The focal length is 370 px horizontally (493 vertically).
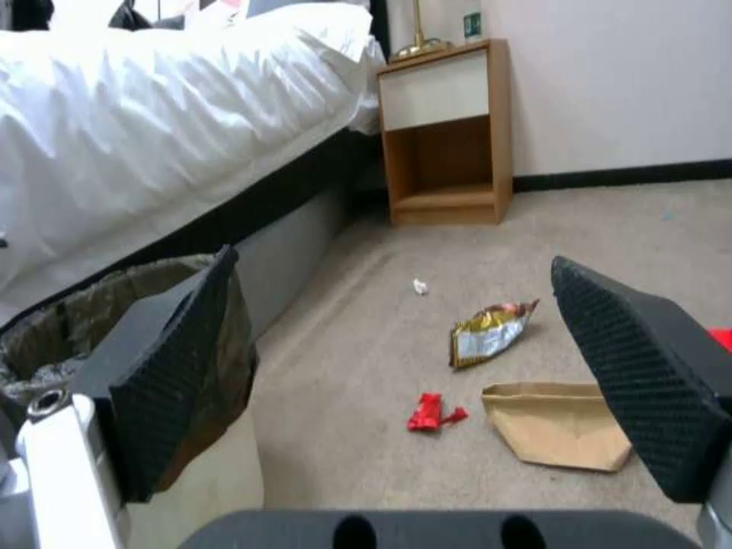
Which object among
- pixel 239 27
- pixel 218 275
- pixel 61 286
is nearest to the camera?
pixel 218 275

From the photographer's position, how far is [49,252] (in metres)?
0.530

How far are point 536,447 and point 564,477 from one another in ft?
0.133

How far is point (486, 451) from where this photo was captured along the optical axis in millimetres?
517

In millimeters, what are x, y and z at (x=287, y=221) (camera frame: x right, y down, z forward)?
(-220, -110, 1032)

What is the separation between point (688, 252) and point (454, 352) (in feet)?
2.054

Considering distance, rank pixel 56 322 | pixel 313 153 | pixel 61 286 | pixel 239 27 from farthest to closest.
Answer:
pixel 313 153 > pixel 239 27 > pixel 61 286 > pixel 56 322

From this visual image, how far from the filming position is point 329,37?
1.008 metres

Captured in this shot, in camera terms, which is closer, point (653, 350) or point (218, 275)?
point (653, 350)

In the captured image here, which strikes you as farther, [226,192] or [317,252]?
[317,252]

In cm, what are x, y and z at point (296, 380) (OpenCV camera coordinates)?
(-14.0, 15.9, 74.1)

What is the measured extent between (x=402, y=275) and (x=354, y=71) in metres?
0.458

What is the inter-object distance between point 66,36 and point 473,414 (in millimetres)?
789

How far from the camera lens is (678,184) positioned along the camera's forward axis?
117.7 cm

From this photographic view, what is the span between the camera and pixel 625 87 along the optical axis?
1176mm

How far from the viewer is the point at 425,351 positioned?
28.97 inches

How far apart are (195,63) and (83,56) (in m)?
0.193

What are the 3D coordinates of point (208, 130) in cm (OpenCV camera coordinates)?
(-31.3, -21.4, 73.0)

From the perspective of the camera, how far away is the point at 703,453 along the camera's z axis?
0.070 m

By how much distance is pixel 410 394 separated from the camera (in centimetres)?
64.5

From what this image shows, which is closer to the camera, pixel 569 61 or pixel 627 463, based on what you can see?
pixel 627 463

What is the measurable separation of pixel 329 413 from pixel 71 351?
1.227 ft

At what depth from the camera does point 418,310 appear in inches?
34.21
